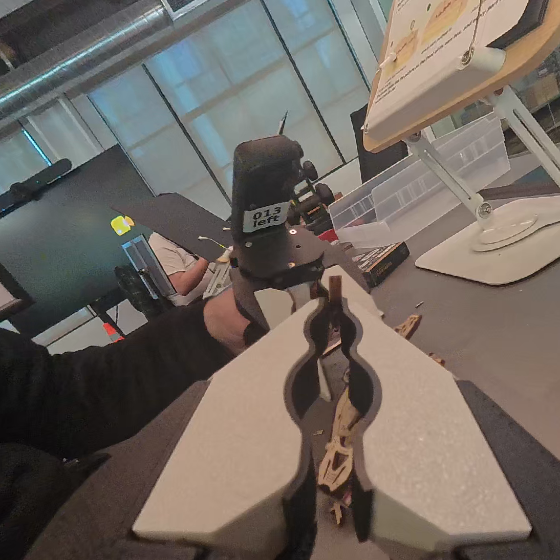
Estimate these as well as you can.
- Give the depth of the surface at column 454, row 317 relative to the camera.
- I'd estimate 0.349 m.
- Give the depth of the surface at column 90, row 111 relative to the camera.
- I'd estimate 5.253 m.
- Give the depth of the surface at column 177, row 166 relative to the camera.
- I'd estimate 5.440 m.
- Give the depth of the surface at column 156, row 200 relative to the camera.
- I'd estimate 1.388 m.
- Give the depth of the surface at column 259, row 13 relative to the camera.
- I'd estimate 5.339 m.
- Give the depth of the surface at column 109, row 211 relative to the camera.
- I'd estimate 3.882 m.
